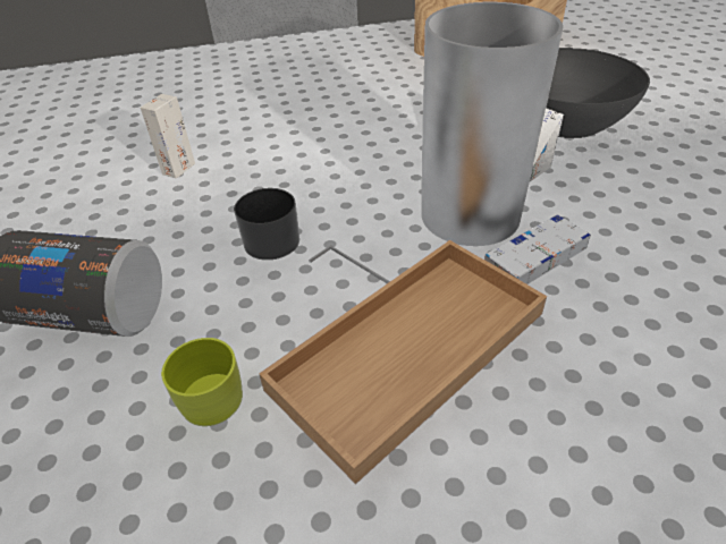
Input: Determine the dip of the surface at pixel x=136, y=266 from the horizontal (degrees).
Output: 90°.
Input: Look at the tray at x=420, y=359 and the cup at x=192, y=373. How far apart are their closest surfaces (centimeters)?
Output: 1.3 centimetres.
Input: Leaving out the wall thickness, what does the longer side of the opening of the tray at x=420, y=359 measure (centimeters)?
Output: 19.3 centimetres.
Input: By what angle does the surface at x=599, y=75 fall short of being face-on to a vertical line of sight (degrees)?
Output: 62°.
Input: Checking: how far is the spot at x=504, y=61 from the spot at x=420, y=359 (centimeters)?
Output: 21.8 centimetres.
